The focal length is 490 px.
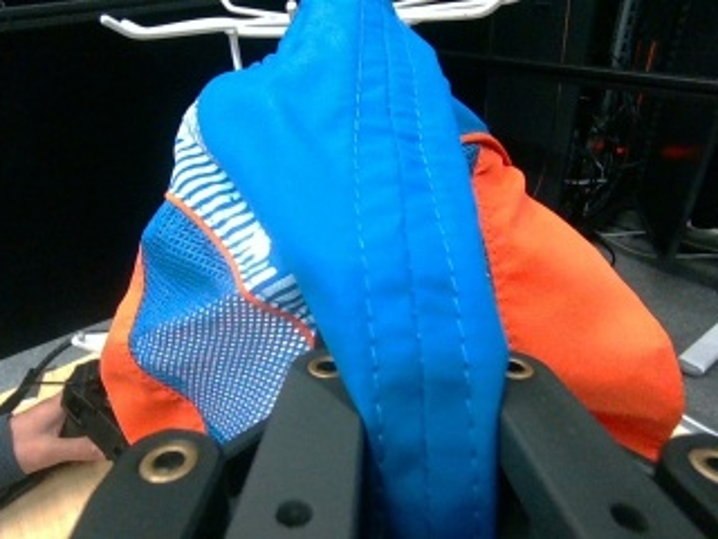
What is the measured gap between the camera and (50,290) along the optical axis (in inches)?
51.81

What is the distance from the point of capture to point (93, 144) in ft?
3.89

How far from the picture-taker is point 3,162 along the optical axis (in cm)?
109.8

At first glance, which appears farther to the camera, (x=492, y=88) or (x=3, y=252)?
(x=492, y=88)

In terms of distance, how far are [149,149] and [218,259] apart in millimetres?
1294

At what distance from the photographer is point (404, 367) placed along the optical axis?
6.9cm

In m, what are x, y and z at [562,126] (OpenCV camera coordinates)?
(0.675, -0.475, 1.642)

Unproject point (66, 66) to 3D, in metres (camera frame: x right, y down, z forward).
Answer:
(-0.659, -0.457, 1.067)

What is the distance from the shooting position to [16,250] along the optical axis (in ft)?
3.99

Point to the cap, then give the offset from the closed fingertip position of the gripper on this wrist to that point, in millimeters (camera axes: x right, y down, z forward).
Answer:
[396, 225], offset (1, -13, -36)

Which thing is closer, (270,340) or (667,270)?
(270,340)

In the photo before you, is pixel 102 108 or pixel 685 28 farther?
pixel 685 28

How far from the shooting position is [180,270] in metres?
0.13

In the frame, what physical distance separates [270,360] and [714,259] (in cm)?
221.3

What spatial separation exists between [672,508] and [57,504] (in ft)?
1.83

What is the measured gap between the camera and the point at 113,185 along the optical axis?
49.54 inches

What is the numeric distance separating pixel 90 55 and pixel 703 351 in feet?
5.80

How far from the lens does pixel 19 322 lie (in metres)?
1.32
